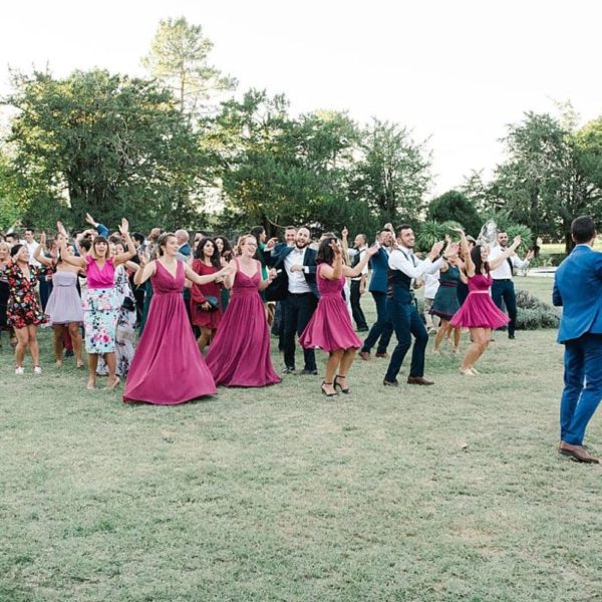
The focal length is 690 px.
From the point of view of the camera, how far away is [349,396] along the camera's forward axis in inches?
306

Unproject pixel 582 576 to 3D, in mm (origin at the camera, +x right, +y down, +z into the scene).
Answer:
(1451, 1420, 3559)

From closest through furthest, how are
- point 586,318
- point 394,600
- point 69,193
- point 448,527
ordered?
point 394,600 → point 448,527 → point 586,318 → point 69,193

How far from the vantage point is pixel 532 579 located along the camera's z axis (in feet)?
11.5

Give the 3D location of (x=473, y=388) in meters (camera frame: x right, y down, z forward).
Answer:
(2.05, 1.05, 8.22)

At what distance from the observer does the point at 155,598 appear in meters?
3.35

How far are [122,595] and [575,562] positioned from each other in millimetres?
2369

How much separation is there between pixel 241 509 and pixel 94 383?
453cm

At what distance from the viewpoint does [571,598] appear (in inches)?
131

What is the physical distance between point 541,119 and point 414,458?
5046 cm

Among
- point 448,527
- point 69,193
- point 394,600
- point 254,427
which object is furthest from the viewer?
point 69,193

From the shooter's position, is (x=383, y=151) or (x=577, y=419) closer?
(x=577, y=419)

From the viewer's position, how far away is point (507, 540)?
3.97 metres

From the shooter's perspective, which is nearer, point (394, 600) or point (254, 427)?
point (394, 600)

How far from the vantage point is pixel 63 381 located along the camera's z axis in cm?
876

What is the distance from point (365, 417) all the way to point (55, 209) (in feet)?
102

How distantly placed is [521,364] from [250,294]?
160 inches

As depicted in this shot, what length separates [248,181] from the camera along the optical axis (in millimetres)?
40031

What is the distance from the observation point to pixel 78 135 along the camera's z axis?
109ft

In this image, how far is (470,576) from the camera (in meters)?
3.55

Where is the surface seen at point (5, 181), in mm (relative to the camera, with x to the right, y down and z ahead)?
(-15327, -6219, 35812)

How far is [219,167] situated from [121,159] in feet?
29.0
